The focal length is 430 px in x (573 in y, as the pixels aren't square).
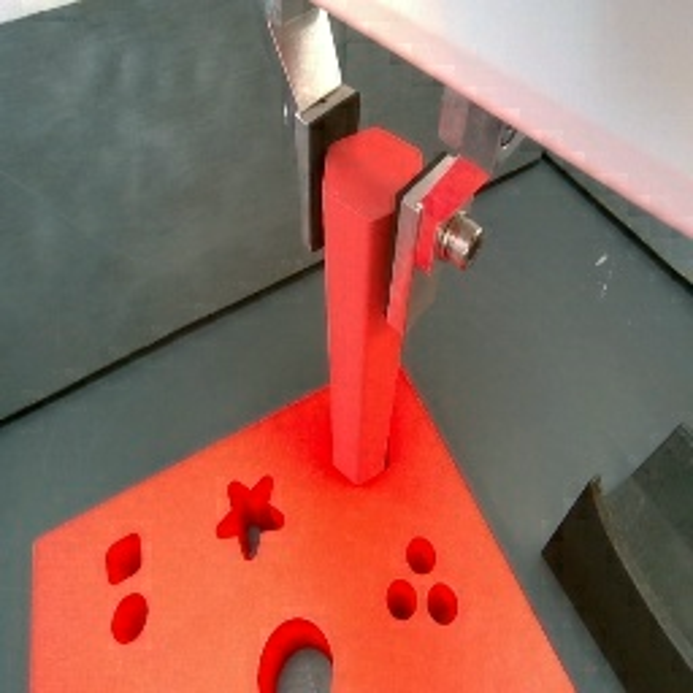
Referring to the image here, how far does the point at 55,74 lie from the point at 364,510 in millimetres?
333

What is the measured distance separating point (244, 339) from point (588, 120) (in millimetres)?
324

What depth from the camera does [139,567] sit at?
24.9 cm

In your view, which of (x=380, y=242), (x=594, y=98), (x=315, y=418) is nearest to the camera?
(x=594, y=98)

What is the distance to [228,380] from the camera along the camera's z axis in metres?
0.345

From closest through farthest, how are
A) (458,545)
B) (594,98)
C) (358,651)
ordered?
1. (594,98)
2. (358,651)
3. (458,545)

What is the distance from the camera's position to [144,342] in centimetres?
35.6

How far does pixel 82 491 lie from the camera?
303 mm

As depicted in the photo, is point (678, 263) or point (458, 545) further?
point (678, 263)

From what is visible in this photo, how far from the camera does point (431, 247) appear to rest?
113mm

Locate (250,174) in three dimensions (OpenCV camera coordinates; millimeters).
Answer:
(-77, -114, 369)

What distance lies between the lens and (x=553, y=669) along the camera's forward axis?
193 millimetres

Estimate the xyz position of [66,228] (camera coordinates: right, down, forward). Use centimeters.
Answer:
(-21.4, -7.1, 33.0)

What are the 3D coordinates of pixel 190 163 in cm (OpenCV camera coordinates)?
(-12.4, -11.7, 35.4)

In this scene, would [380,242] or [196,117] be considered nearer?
[380,242]

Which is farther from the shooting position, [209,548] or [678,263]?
[678,263]

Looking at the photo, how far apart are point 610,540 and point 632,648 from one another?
0.156 ft

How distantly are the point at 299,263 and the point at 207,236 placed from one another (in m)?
0.083

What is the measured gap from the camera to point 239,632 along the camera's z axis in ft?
0.683

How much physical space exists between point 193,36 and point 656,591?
1.444ft

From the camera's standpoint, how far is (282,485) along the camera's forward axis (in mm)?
245

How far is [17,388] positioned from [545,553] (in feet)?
1.290

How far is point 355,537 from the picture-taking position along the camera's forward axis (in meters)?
0.228
